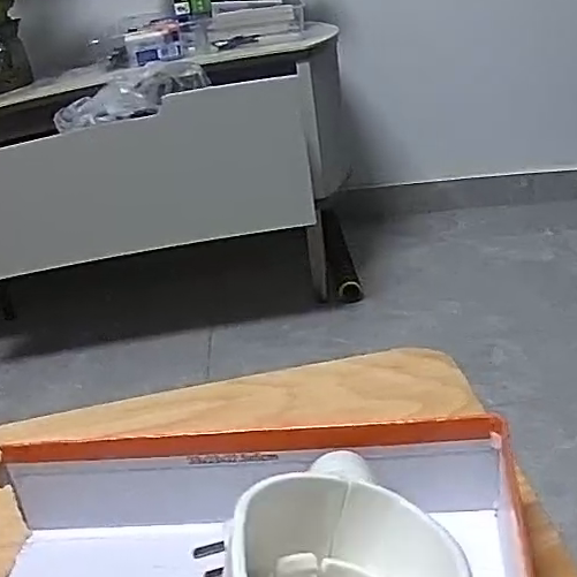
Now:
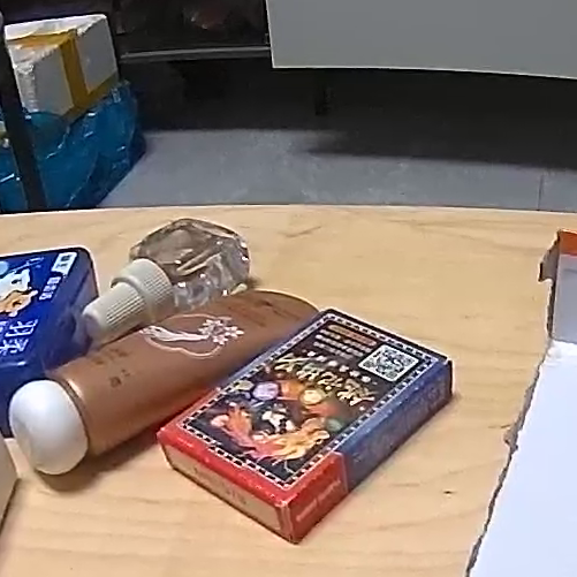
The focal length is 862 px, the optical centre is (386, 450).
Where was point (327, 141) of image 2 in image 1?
[15, 345]
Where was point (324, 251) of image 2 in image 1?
out of view
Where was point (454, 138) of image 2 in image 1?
[129, 318]
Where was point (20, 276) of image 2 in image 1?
out of view
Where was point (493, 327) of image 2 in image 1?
out of view
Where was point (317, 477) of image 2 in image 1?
out of view
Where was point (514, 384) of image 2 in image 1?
out of view
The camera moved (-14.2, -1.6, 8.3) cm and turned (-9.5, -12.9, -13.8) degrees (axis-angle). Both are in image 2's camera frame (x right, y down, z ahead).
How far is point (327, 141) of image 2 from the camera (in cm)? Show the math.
Match in image 1: (15, 345)
Lens distortion: too large to triangulate
Depth ~ 138.1 cm
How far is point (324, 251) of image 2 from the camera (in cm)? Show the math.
Match in image 1: out of view, so can't triangulate
Depth ~ 39.2 cm
